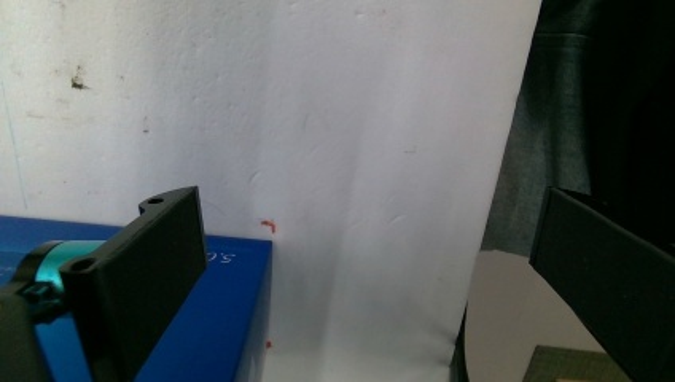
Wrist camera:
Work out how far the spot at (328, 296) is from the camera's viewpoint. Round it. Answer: I'd estimate 24 cm.
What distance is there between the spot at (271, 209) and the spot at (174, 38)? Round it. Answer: They're about 11 cm apart.
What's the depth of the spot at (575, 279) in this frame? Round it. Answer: I'd say 9 cm.
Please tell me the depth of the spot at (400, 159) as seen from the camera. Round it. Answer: About 22 cm.
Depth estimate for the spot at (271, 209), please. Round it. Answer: The camera is 22 cm from the spot at (271, 209).
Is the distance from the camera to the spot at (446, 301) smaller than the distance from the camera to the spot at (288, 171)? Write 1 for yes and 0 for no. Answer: 0
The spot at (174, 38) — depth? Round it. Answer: Approximately 19 cm.
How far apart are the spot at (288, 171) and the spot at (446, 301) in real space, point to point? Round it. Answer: Estimated: 15 cm.
